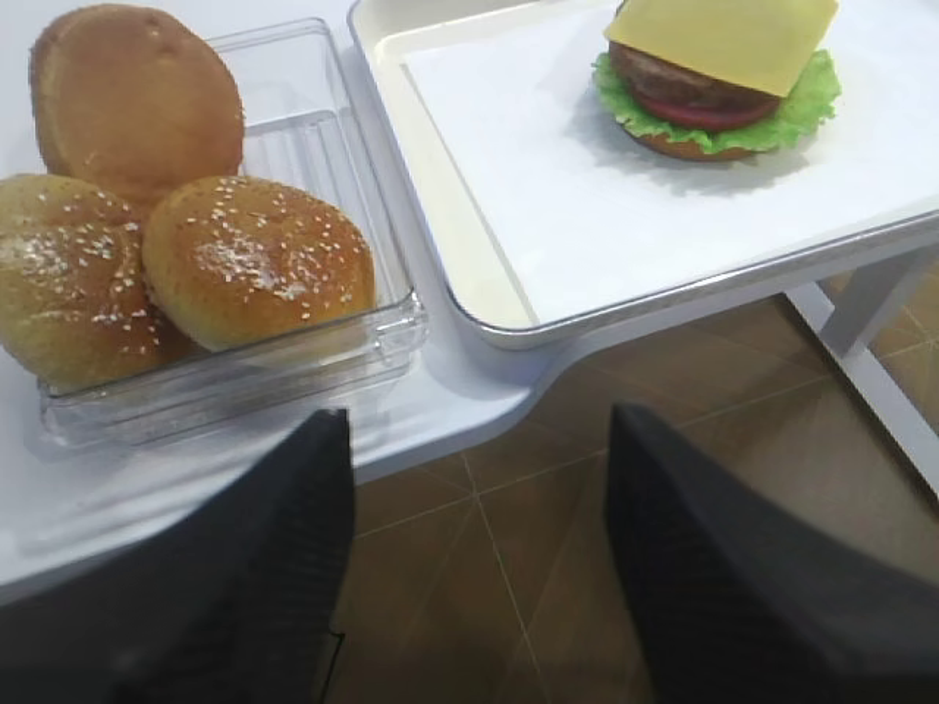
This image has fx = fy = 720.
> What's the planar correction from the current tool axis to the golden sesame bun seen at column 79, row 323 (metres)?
left: 0.131m, down: 0.020m
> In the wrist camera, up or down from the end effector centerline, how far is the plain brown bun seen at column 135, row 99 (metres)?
up: 0.044m
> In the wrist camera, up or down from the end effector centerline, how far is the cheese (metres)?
up: 0.066m
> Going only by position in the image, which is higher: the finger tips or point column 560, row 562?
the finger tips
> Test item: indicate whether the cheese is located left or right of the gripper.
right
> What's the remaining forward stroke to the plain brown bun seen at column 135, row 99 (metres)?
0.225m
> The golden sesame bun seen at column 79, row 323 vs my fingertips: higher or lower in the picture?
higher
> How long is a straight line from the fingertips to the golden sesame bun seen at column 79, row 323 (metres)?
0.182m
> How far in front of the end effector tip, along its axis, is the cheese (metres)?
0.258m
